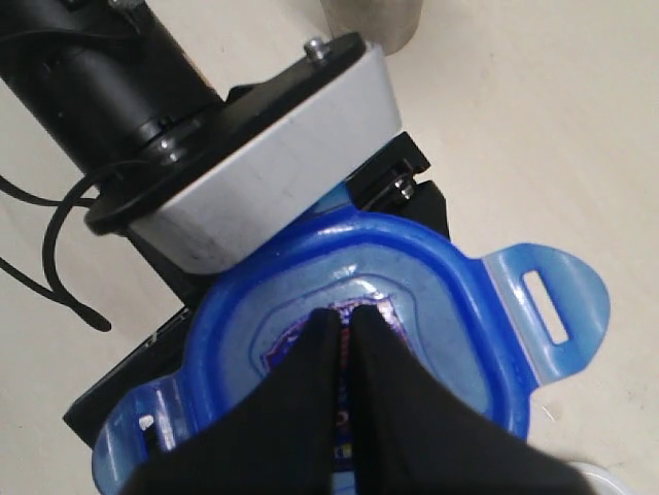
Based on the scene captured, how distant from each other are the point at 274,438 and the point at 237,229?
5.3 cm

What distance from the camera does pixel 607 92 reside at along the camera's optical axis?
31.2 centimetres

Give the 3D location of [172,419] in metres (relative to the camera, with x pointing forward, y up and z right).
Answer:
(0.121, -0.046, -0.037)

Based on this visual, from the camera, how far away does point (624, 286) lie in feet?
0.944

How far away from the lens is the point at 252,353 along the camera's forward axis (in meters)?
0.123

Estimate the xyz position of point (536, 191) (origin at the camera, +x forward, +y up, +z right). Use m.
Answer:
(0.304, 0.021, 0.124)

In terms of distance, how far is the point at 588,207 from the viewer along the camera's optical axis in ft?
0.980

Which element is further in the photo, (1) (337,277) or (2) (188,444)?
(1) (337,277)

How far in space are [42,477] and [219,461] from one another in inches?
12.36

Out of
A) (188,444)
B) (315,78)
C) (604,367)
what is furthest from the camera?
(604,367)

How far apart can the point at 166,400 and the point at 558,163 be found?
0.266 metres

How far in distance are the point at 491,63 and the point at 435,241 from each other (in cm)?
24.1

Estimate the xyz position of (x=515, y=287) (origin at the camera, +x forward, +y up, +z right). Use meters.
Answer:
(0.120, -0.014, 0.044)

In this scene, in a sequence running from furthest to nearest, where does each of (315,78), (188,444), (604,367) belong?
1. (604,367)
2. (315,78)
3. (188,444)

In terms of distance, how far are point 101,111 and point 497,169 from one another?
0.798ft

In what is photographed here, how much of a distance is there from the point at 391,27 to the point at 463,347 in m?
0.242

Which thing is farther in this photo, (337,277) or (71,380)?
(71,380)

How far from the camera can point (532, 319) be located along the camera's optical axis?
119mm

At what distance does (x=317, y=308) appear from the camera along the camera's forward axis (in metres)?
0.115

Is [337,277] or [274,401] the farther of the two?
[337,277]

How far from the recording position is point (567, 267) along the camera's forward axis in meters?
0.121

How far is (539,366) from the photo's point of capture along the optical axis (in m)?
0.118

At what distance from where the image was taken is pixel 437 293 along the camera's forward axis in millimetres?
120
